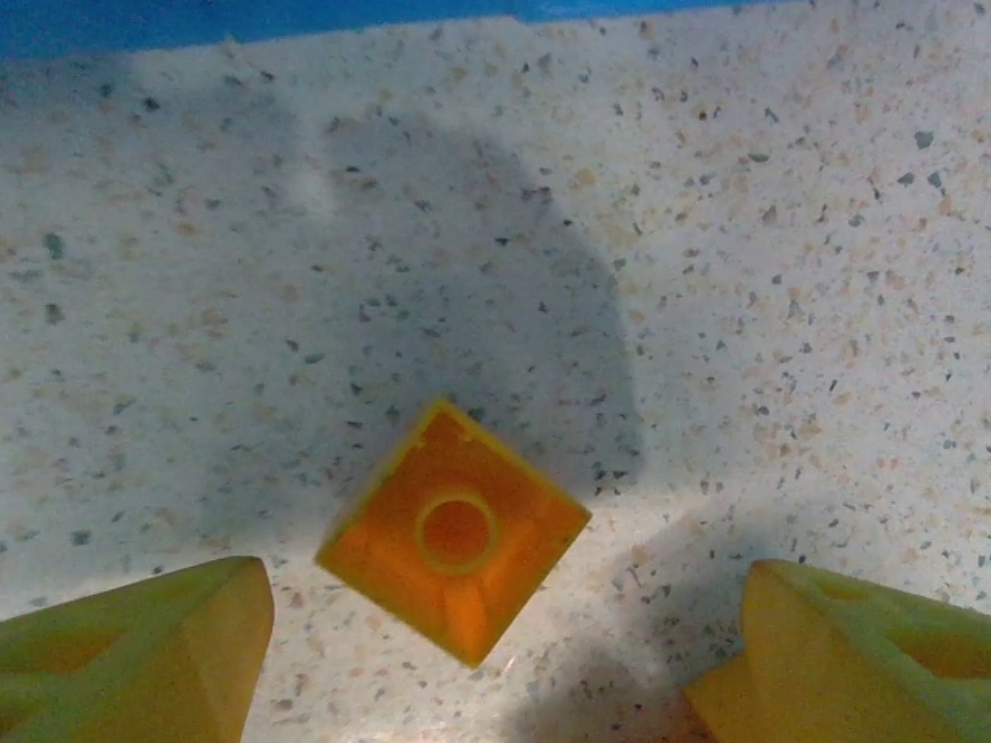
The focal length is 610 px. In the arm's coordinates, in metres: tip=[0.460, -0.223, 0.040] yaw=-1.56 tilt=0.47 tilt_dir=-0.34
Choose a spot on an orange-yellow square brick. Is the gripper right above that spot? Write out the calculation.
Orange-yellow square brick: pixel (459, 530)
Going straight down, the gripper lands at: (500, 583)
Error right in the image ≈ -0.007 m
Error up in the image ≈ 0.008 m
Image right, in the arm's axes = (cos(yaw), sin(yaw)) = (cos(-1.56), sin(-1.56)) = (0.011, -1.000)
Image up, in the arm's axes = (-sin(yaw), cos(yaw)) = (1.000, 0.011)
Move = error right · image right + error up · image up = -0.007 · (0.011, -1.000) + 0.008 · (1.000, 0.011) = (0.008, 0.007) m
Goal = tip + move = (0.460, -0.223) + (0.008, 0.007) = (0.468, -0.216) m
Length of the move = √(0.008² + 0.007²) = 0.011 m
Lined up (within 0.02 m)? 0.011 < 0.02, so yes
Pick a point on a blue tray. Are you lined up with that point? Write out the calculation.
Blue tray: pixel (36, 27)
Going straight down, the gripper lands at: (500, 583)
Error right in the image ≈ -0.076 m
Error up in the image ≈ 0.091 m
Image right, in the arm's axes = (cos(yaw), sin(yaw)) = (cos(-1.56), sin(-1.56)) = (0.011, -1.000)
Image up, in the arm's axes = (-sin(yaw), cos(yaw)) = (1.000, 0.011)
Move = error right · image right + error up · image up = -0.076 · (0.011, -1.000) + 0.091 · (1.000, 0.011) = (0.090, 0.077) m
Goal = tip + move = (0.460, -0.223) + (0.090, 0.077) = (0.550, -0.146) m
Length of the move = √(0.090² + 0.077²) = 0.118 m
Lined up (within 0.02 m)? 0.118 ≥ 0.02, so no
